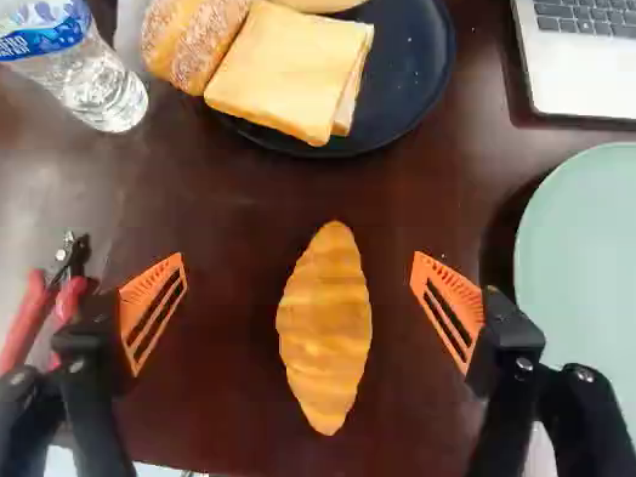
Measured across, the croissant at <323, 316> comes to 6.4cm.
Depth-wise, of the black plate at <409, 63> and the croissant at <323, 316>, the nearer is the croissant.
From one end to the other, the croissant at <323, 316> is roughly 13.6cm.
